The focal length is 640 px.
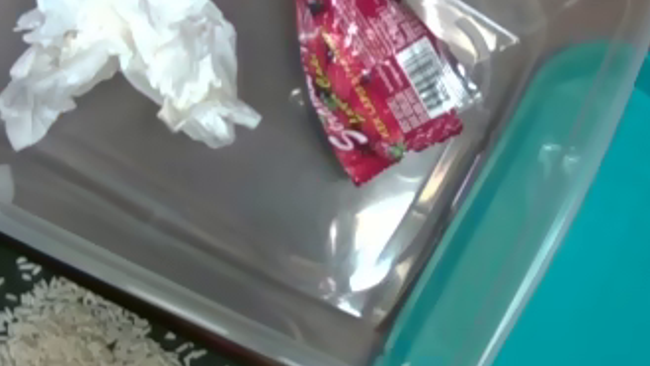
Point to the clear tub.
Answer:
(540, 222)

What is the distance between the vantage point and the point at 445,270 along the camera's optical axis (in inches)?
12.01

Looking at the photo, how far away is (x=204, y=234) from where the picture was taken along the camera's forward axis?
0.309m

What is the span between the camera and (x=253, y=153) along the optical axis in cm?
31.1

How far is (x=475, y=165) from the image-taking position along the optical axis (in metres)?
0.314

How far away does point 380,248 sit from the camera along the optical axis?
0.314m

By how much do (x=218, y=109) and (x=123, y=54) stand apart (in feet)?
0.137

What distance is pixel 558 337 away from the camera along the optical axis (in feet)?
1.054

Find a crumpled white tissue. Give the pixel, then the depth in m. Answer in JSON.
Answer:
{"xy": [123, 34], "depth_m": 0.258}

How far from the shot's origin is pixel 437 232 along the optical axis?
31.4cm

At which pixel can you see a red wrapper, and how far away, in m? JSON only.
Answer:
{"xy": [362, 54], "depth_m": 0.284}

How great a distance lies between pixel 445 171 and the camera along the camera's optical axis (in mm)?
315

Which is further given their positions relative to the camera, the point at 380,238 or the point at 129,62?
the point at 380,238

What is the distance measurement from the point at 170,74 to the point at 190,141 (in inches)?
2.10

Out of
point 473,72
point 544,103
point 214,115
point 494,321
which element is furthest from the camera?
point 473,72

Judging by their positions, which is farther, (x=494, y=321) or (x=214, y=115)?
(x=214, y=115)

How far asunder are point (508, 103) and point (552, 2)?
0.051m

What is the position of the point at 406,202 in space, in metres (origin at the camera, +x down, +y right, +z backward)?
(0.010, 0.040, -0.314)

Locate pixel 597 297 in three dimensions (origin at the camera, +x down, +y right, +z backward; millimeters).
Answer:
(60, 144, -323)
